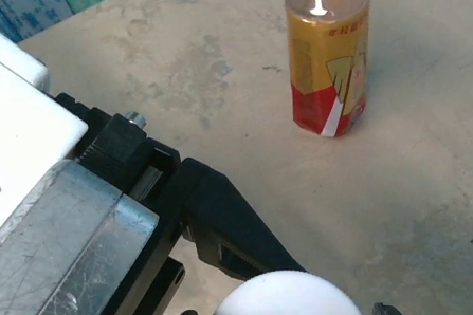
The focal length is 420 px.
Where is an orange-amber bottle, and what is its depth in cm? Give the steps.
Pixel: (327, 43)
Edges: (288, 37), (367, 37)
Span in the image = 367 - 288 = 79 px
Real span ≈ 6.2 cm
Distance = focal length * real span / span in the image = 420 * 6.2 / 79 = 33.0 cm
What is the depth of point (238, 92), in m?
0.455
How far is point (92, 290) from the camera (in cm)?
7.8
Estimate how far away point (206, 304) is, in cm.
34.2
